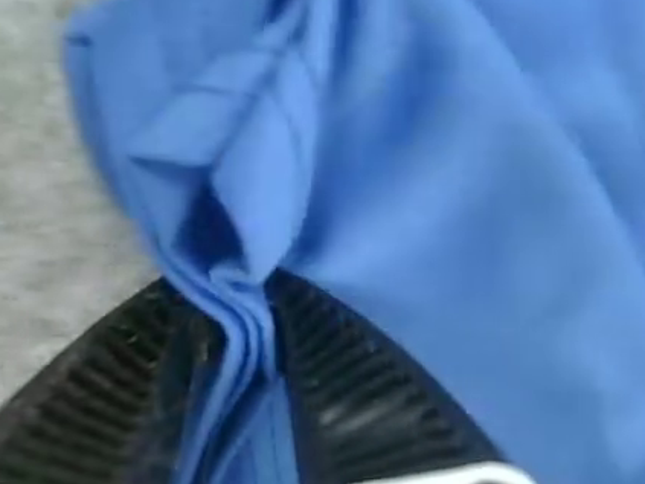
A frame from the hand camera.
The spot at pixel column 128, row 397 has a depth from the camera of 9 cm.
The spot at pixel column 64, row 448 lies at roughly 9 cm from the camera.
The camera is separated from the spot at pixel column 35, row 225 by 10 cm.
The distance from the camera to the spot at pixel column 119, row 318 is 11 cm.
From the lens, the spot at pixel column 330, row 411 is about 10 cm away.
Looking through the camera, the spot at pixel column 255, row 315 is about 11 cm away.
